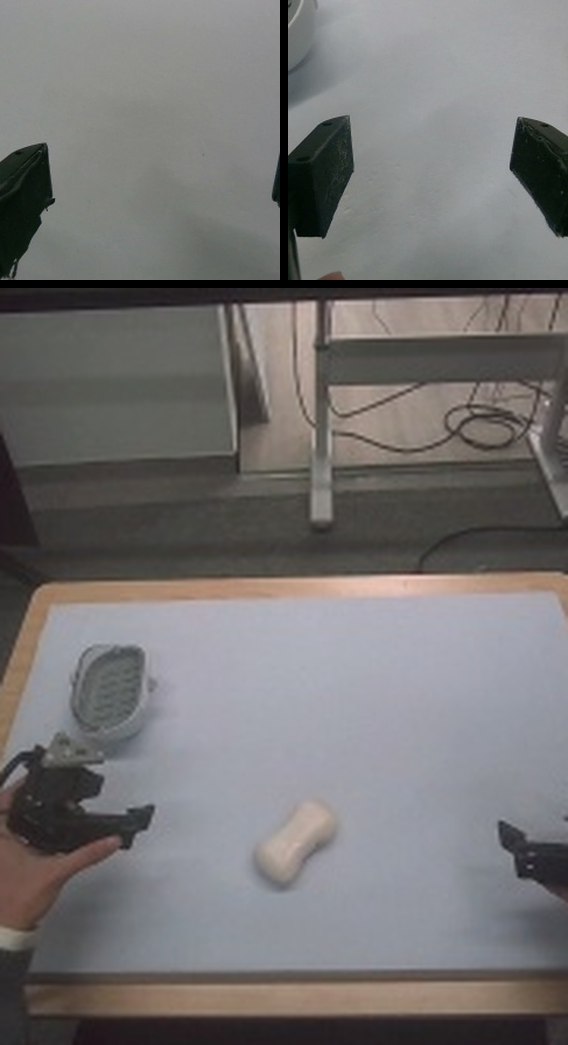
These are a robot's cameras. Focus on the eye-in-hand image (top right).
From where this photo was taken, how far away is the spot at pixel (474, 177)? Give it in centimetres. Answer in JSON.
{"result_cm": 16.9}
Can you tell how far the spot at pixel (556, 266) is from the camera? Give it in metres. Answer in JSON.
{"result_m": 0.155}
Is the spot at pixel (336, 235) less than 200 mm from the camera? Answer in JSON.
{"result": true}
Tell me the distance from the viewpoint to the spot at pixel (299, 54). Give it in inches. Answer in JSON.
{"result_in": 6.3}
